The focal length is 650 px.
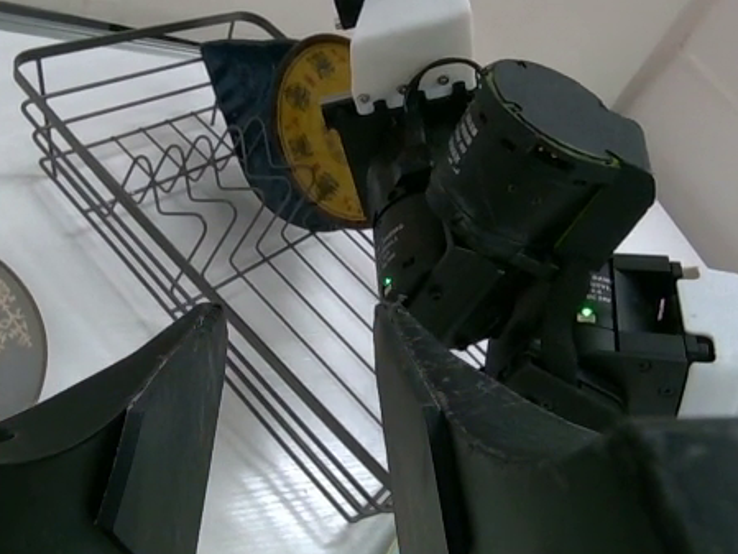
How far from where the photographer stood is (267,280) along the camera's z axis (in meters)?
0.539

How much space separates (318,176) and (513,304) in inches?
11.32

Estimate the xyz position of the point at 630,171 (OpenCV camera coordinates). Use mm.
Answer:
(89, -36, 224)

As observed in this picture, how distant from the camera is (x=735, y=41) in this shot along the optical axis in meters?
0.898

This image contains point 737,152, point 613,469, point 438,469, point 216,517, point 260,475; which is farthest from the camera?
point 737,152

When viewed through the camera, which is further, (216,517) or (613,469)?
(216,517)

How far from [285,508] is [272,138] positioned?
29.1 cm

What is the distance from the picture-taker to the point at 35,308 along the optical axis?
0.417 meters

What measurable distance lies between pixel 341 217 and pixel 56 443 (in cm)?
46.1

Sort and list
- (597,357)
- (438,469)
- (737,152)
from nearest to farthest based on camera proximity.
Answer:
1. (438,469)
2. (597,357)
3. (737,152)

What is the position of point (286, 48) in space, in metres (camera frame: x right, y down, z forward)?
(-0.065, -0.182, 0.500)

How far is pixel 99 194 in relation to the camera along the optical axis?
1.699ft

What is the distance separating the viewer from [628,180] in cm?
22.6

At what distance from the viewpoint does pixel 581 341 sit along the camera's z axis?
0.856 feet

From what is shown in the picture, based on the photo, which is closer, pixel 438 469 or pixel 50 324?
pixel 438 469

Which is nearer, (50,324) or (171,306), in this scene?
(50,324)

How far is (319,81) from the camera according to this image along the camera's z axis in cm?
48.8

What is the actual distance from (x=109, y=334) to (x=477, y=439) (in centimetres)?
42.4

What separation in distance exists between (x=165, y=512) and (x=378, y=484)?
39.3cm

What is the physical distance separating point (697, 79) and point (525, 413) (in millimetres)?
1022

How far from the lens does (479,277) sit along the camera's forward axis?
0.253 m

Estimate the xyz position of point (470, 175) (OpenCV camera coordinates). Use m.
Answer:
(0.037, -0.037, 0.236)

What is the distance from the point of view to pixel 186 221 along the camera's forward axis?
541mm
